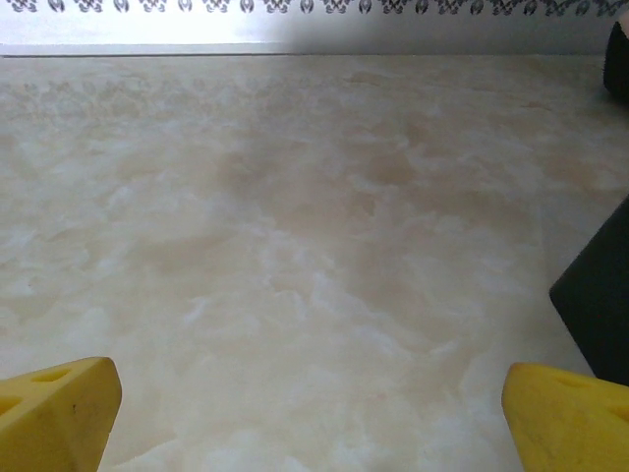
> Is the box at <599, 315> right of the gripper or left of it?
right
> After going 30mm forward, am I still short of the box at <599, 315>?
yep
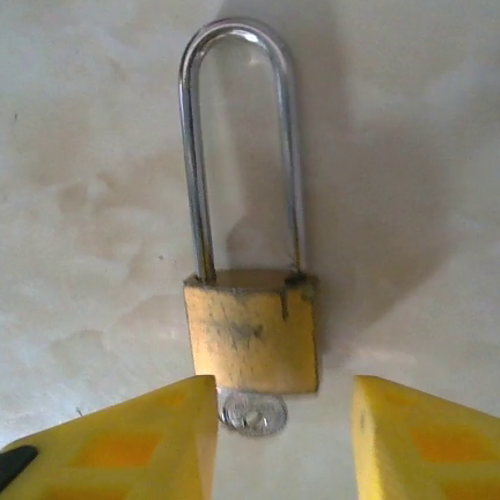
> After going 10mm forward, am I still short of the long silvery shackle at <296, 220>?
yep
